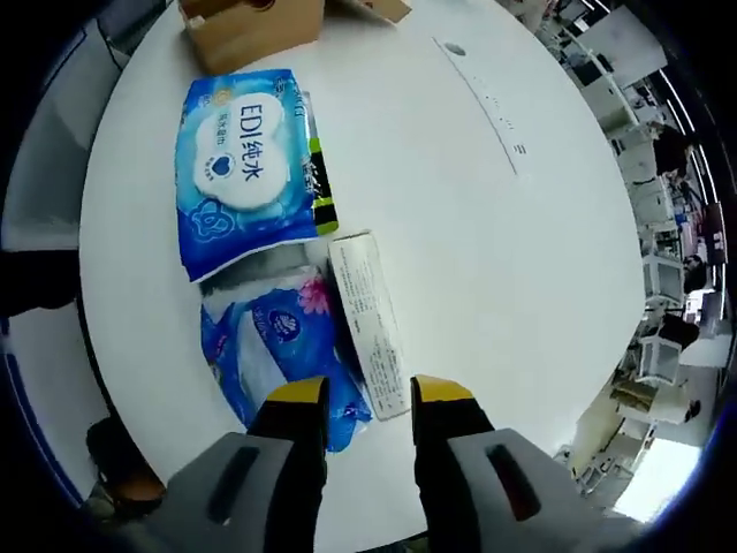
The photo places the point at (561,325) at a depth of 25.0 cm.
Comparing how far the point at (220,260) and the point at (487,216) are from the camera, the nearer is the point at (220,260).
The distance from the point at (485,207) to the point at (487,216) is 0.9 cm.
A string stretched from the point at (298,255) to the point at (281,135) would measure 9.7 cm.
The camera's distance to the point at (485,207) comes out to 23.1 cm.
The nearer to the camera, of the point at (553,271) and the point at (281,135), is the point at (281,135).
The point at (220,260) and the point at (553,271) sit about 35.5 cm from each other.
